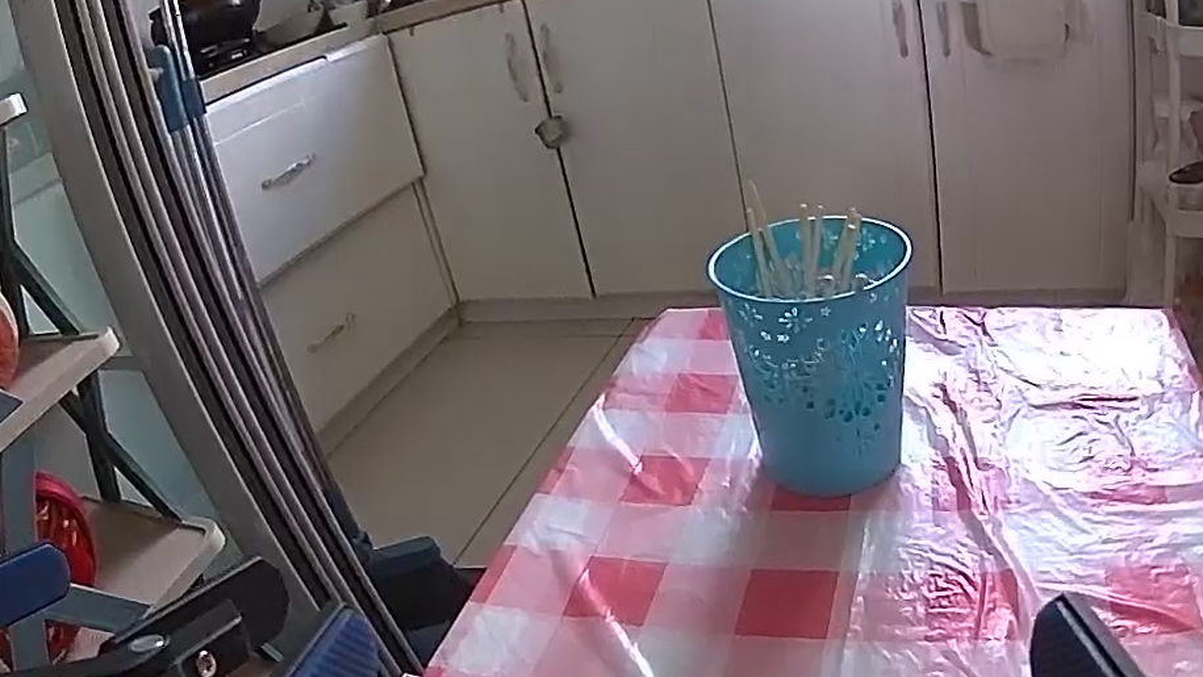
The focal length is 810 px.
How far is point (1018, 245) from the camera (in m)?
1.39
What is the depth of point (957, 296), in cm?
149.5
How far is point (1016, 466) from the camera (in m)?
0.53
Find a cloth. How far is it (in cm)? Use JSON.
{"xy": [686, 652], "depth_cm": 44.4}
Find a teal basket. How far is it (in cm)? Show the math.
Location: (818, 362)
Edge pixels: (739, 371), (904, 351)
Size in pixels = sqrt((904 - 739)^2 + (371 - 351)^2) = 166 px
Actual size: about 10.4 cm
Distance from the camera = focal length * actual size / size in pixels = 810 * 10.4 / 166 = 50.7 cm
